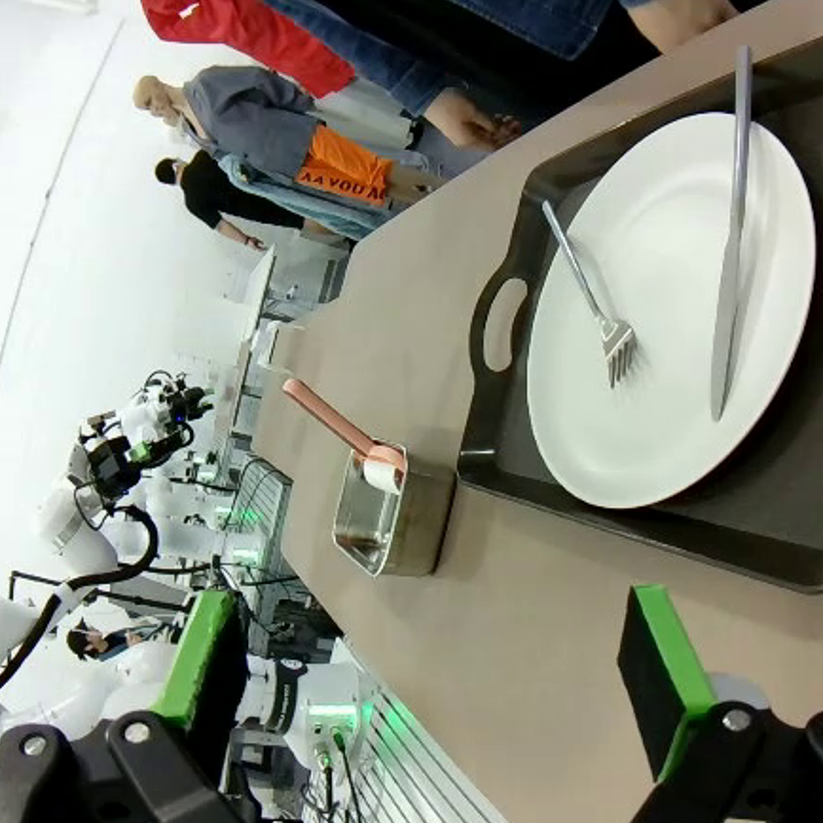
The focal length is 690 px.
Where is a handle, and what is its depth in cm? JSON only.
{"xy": [296, 389], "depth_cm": 66.6}
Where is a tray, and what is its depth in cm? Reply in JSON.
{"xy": [789, 514], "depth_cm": 30.4}
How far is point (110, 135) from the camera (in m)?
4.14
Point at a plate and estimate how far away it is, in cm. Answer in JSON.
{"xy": [628, 446], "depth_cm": 41.2}
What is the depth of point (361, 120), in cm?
391.1
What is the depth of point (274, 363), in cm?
276.5
